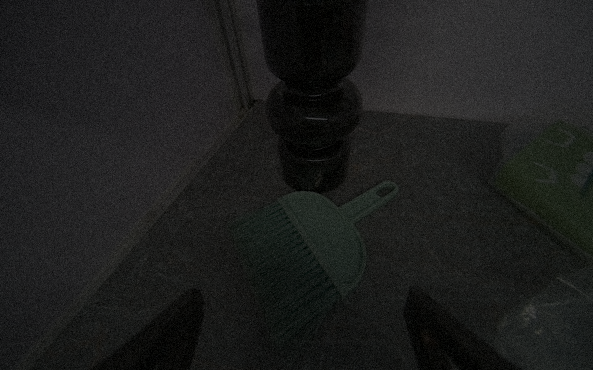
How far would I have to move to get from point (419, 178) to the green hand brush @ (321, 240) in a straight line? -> In the real scene, point (419, 178) and the green hand brush @ (321, 240) are separated by 15.8 centimetres, point to point.
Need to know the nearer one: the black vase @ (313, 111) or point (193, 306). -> The black vase @ (313, 111) and point (193, 306) differ in depth, and the closer of them is point (193, 306).
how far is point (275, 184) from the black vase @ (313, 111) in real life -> The black vase @ (313, 111) and point (275, 184) are 10.9 centimetres apart.
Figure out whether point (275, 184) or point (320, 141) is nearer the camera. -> Depth-wise, of point (320, 141) and point (275, 184), the nearer is point (320, 141).
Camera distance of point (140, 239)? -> The distance from the camera to point (140, 239) is 23.5 centimetres.
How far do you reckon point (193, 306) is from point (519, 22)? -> A straight line from point (193, 306) to point (519, 22) would be 50.2 centimetres long.
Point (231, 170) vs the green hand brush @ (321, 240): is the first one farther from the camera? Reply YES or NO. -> YES
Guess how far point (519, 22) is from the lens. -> The distance between the lens and point (519, 22) is 30.1 centimetres.
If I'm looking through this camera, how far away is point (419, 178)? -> Seen from the camera, point (419, 178) lies at a depth of 27.2 centimetres.
